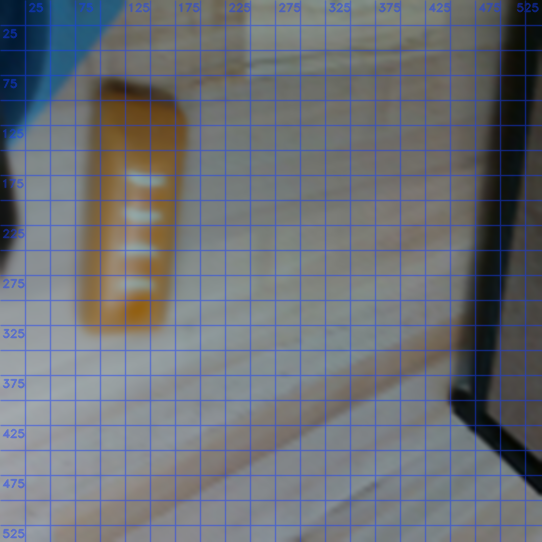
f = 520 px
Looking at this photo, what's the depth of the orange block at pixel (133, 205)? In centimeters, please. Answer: about 31.3 cm
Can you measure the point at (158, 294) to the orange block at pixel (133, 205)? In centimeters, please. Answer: about 4.8 cm
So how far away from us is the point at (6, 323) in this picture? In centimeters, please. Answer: about 31.1 cm
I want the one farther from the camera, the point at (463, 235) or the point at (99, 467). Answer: the point at (463, 235)
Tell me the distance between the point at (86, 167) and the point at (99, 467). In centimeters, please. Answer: about 15.7 cm
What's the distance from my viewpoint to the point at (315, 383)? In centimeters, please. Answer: about 45.0 cm
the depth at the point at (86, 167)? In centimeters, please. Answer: about 31.4 cm
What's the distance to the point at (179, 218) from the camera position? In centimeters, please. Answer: about 34.9 cm
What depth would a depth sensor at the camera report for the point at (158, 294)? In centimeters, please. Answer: about 33.5 cm
